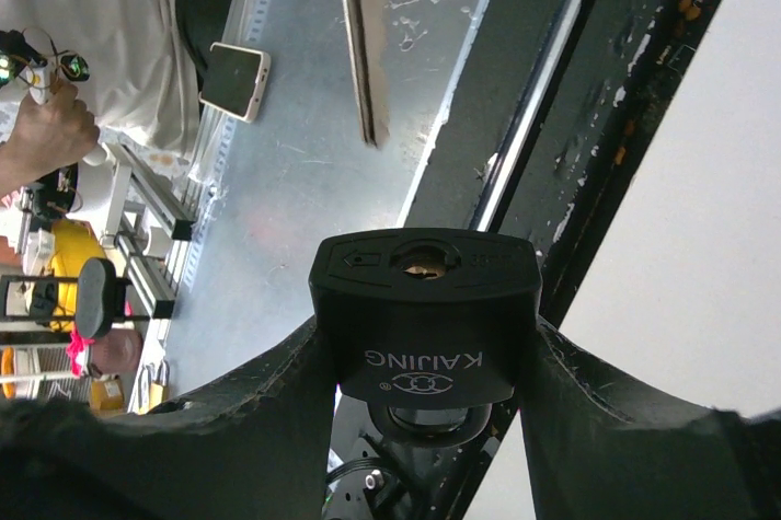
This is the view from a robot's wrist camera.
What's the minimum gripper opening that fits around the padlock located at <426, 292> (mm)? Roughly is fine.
around 55mm
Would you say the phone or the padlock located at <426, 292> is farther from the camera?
the phone
